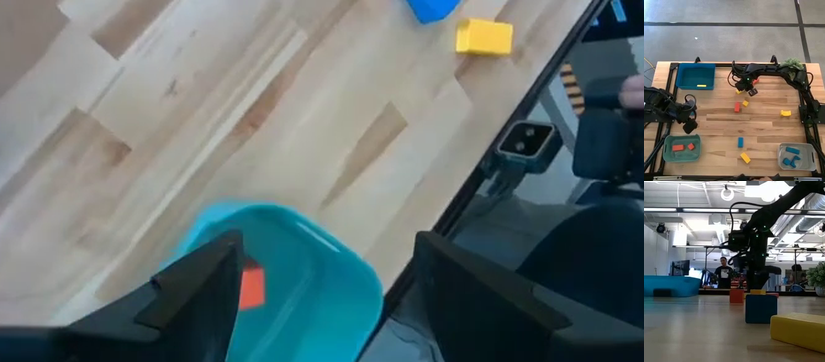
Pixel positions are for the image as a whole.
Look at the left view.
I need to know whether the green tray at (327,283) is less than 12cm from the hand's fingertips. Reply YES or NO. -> NO
